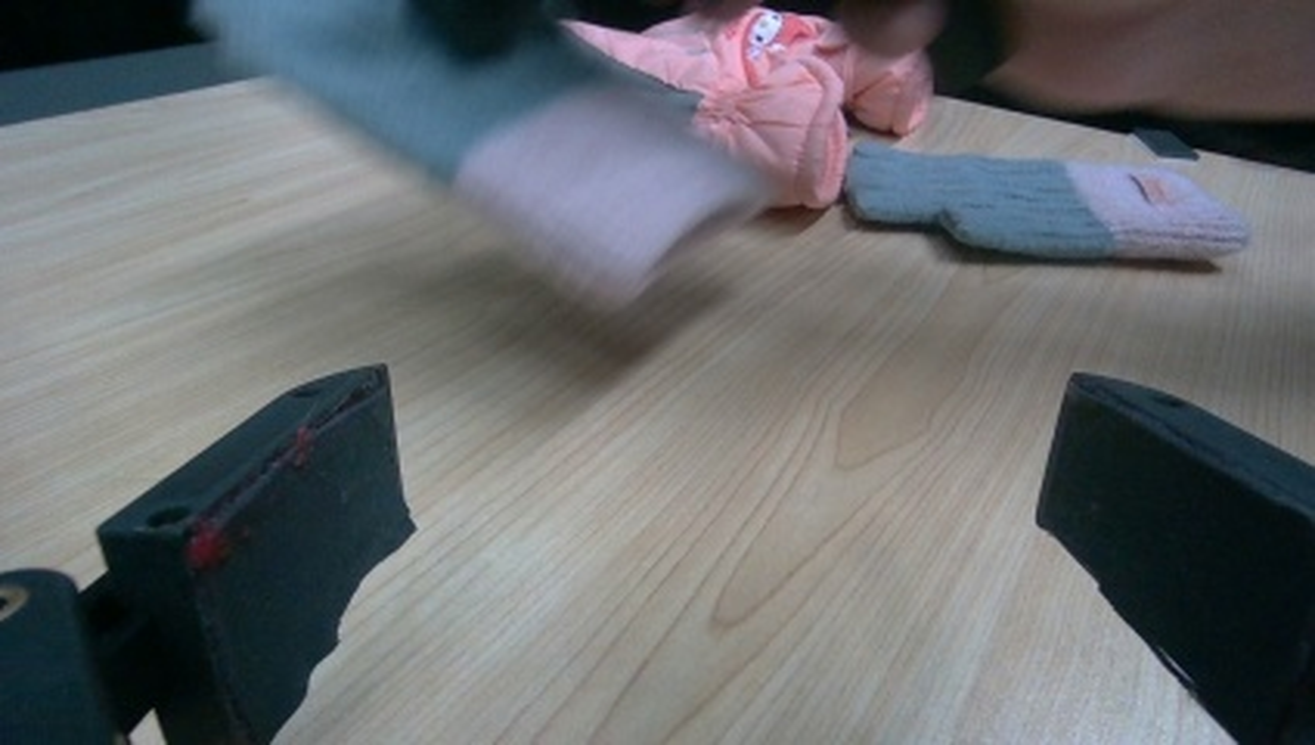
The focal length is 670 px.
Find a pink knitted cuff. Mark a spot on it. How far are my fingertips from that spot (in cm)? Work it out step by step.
Where the fingertips would meet: pixel (718, 411), depth ≈ 11.2 cm
Pink knitted cuff: pixel (597, 178), depth ≈ 16.5 cm
Forward = object depth - fingertip depth = 16.5 - 11.2 = 5.3 cm
Right of the fingertips ≈ -2.5 cm
Down from the fingertips ≈ -5.4 cm
Total distance = √(forward² + right² + down²) = √(5.3² + (-2.5)² + (-5.4)²) = 8.0 cm
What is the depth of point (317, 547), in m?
0.074
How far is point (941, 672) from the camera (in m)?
0.133
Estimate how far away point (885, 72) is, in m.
0.358
